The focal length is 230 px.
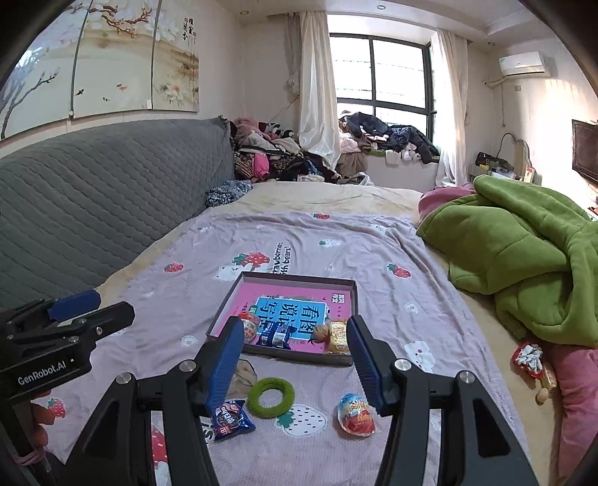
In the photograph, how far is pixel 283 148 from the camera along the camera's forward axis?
194.2cm

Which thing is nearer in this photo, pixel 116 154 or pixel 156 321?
pixel 156 321

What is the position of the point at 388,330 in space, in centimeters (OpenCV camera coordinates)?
(20.0, 14.9, 45.5)

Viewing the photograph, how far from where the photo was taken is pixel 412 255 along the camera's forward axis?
2.213 feet

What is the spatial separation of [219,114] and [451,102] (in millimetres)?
2582

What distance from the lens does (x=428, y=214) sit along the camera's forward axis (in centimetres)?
76.0

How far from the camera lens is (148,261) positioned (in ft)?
2.385

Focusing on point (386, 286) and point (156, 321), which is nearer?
point (156, 321)

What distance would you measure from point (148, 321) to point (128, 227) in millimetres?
522

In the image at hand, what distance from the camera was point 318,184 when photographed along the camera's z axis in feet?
5.261

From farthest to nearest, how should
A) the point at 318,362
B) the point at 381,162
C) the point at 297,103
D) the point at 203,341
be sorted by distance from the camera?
the point at 381,162, the point at 297,103, the point at 203,341, the point at 318,362

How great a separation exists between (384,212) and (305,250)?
23.42 inches

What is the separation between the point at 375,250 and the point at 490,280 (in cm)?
38.7

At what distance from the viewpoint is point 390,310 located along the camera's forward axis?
50.3cm

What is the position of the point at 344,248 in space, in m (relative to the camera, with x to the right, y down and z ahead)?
(0.155, -0.041, 0.731)

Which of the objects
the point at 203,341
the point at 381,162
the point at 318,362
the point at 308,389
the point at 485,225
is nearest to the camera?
the point at 308,389

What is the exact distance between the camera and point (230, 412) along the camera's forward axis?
28.9cm

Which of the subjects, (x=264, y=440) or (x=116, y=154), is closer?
(x=264, y=440)

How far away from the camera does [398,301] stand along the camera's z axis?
522 mm

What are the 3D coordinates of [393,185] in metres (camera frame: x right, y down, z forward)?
(1.216, -0.955, 2.594)

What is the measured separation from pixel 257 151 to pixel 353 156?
1231mm

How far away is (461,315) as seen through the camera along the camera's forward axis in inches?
17.57

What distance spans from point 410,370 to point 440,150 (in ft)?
10.938
